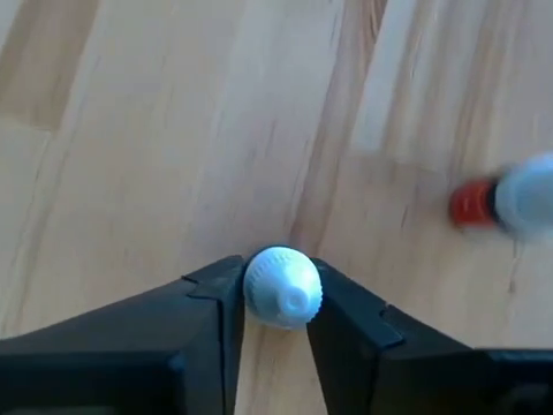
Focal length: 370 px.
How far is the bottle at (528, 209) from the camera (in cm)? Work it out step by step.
Real size: about 1.6 cm
Endpoints: (524, 163), (531, 237)
Size in the image = sqrt((531 - 524)^2 + (237 - 163)^2) = 74 px
Depth = focal length * real size / size in the image = 370 * 1.6 / 74 = 8.0 cm
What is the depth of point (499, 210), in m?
0.085
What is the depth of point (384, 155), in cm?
11.3
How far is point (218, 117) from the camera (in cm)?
11.8
